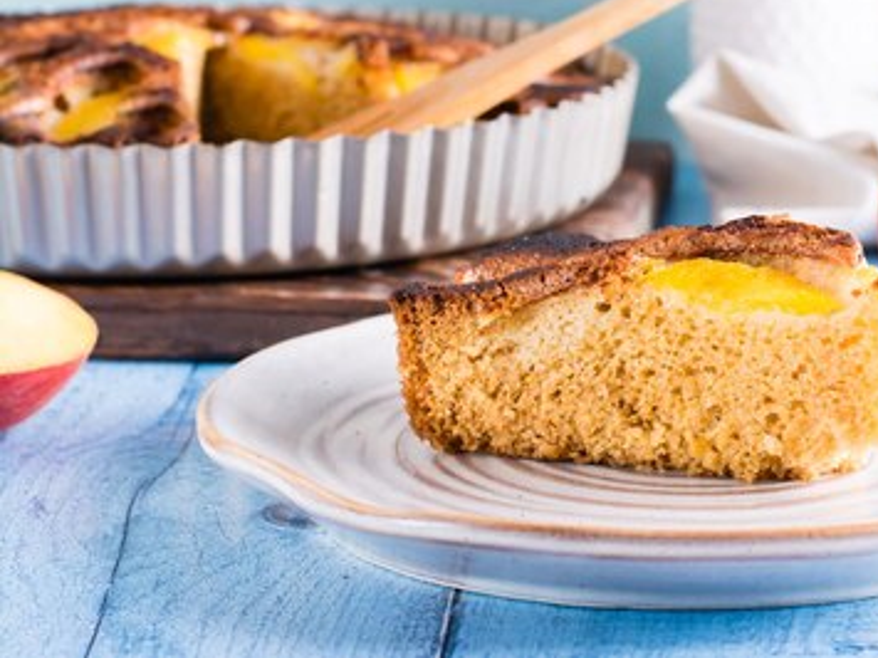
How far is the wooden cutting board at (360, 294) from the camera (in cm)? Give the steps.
Edges: (97, 333), (670, 196)
Actual size ≈ 15.4 cm
Size in the image = √((670 − 97)² + (333 − 196)²) = 589 px
Focal length ≈ 3100 px
Depth = focal length × actual size ÷ size in the image = 3100 × 15.4 ÷ 589 = 81.1 cm
